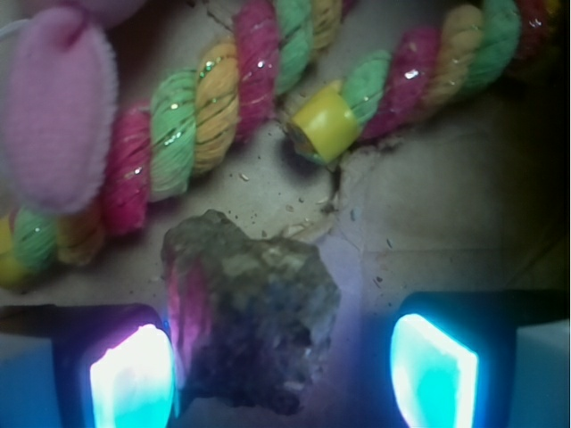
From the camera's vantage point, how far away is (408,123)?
0.202 feet

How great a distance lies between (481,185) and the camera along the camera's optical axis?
0.244ft

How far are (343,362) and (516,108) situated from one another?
82 mm

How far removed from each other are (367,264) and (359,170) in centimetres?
2.3

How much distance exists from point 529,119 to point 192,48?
9.1 centimetres

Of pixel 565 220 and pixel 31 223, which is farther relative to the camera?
pixel 565 220

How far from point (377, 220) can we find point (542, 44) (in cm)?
5.2

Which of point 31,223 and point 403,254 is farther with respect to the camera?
point 403,254

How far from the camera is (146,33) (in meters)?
0.064

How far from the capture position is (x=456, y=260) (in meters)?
0.075

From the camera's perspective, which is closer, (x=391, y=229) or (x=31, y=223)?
(x=31, y=223)

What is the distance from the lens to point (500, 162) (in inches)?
2.94

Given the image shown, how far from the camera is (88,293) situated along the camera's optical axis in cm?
6.3

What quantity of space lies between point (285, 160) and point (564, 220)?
3.28 inches

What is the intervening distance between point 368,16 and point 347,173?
42 mm

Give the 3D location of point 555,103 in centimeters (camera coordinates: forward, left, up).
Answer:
(7.5, -8.2, 3.3)

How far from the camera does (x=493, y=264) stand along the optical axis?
7.6 cm

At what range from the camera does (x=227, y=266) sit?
0.134 ft

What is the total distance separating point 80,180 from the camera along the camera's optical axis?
0.036 metres

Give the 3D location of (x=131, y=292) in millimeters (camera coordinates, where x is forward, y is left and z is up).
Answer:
(65, 31, -17)

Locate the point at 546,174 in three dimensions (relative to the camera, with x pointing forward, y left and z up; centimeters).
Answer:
(7.6, -7.8, 1.2)
